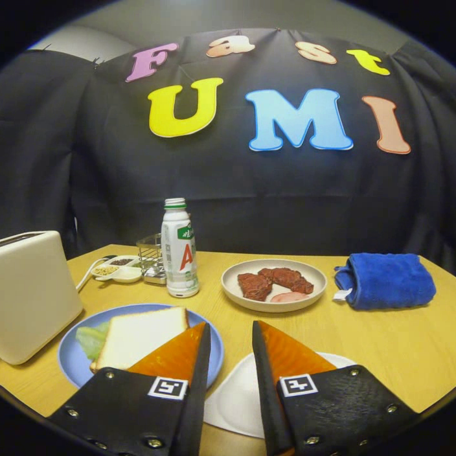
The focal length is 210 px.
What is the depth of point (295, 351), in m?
0.09
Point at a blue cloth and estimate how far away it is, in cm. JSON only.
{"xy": [387, 279], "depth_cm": 27.0}
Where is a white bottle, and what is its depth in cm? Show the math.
Location: (177, 230)
Edges: (162, 249), (194, 246)
Size in the image = sqrt((194 - 162)^2 + (249 - 246)^2) = 32 px
True size: about 5.9 cm
Depth = focal length * true size / size in the image = 210 * 5.9 / 32 = 38.7 cm
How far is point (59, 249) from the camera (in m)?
0.24
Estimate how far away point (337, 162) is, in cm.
56.4
